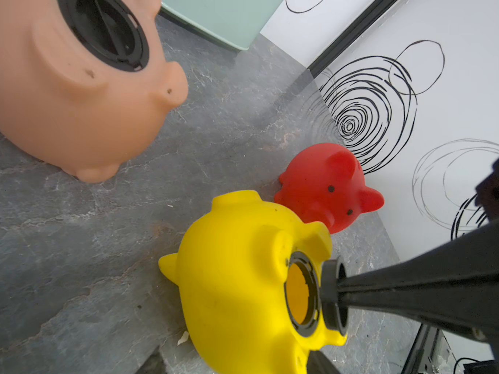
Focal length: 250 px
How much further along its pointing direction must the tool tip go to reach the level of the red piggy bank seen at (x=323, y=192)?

20.2 centimetres

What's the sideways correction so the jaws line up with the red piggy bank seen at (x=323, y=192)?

right by 10.1 centimetres

